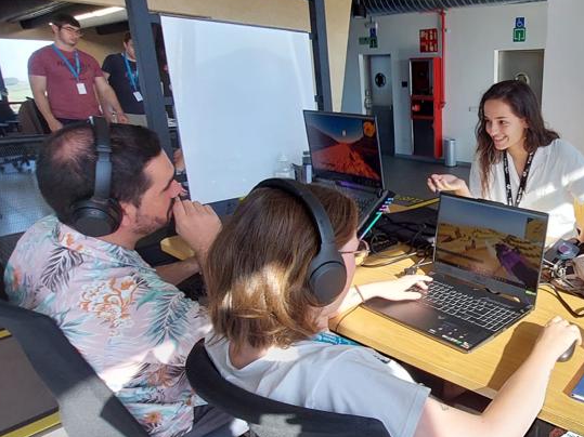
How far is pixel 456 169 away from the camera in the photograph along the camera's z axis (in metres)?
7.78

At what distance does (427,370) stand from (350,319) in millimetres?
286

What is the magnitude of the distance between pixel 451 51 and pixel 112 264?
24.8 feet

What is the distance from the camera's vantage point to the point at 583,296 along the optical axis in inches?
53.6

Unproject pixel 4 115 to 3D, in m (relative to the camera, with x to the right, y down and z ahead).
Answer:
(-4.88, -1.76, 8.24)

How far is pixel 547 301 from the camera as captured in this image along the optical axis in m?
1.36

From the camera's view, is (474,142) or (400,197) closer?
(400,197)

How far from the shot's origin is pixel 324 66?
286cm

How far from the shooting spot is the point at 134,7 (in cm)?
201

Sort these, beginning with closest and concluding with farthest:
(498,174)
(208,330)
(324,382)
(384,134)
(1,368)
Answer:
(324,382), (208,330), (498,174), (1,368), (384,134)

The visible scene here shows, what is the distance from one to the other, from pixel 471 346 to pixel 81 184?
1014mm

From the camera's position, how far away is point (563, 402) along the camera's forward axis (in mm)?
948

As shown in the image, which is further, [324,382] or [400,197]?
[400,197]

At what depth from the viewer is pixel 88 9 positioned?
24.5 ft

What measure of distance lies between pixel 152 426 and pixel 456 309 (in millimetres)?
860

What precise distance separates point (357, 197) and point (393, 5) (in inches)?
223

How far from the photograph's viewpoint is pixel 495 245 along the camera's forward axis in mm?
1372

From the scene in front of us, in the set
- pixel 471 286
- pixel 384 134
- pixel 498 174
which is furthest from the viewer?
pixel 384 134

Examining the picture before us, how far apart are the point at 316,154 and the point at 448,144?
20.4 feet

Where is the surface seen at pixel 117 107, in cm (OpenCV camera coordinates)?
(-150, -95, 414)

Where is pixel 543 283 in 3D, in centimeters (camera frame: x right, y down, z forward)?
(78, 20, 147)

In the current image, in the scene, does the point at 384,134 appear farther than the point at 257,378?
Yes

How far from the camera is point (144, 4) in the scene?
2037mm
